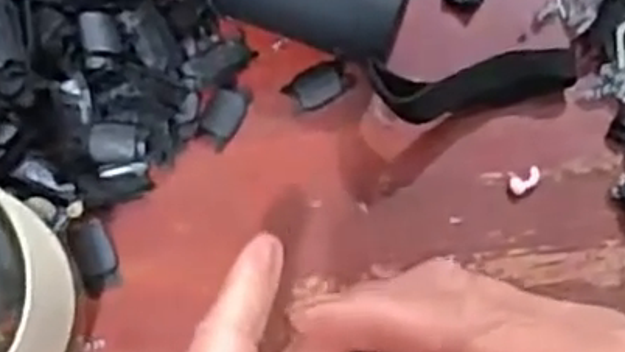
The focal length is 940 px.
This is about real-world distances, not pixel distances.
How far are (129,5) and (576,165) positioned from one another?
0.163 meters

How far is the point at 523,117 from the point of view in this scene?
330mm

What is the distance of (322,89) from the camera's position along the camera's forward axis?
1.095 feet

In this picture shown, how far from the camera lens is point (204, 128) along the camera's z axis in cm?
33.3

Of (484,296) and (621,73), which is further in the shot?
(621,73)

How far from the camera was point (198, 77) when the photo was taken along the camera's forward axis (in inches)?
13.16

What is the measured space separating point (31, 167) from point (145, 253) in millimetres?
47

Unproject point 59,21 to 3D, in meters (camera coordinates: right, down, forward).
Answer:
(-0.082, -0.050, 0.315)

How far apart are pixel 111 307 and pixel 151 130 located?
0.061 m

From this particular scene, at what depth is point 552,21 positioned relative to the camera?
0.340 metres

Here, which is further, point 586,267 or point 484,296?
point 586,267

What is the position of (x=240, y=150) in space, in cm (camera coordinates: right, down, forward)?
(-2.5, -0.9, 33.1)

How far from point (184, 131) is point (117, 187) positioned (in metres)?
0.030

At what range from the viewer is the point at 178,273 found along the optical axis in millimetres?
323

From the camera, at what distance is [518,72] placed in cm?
32.2

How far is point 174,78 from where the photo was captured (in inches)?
12.91

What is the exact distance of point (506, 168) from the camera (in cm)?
32.6

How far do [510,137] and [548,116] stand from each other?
0.015 m

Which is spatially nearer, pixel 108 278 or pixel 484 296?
pixel 484 296

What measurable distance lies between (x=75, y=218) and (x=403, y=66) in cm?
12.6

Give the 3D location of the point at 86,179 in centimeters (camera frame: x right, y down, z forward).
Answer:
(-7.7, 0.2, 32.5)
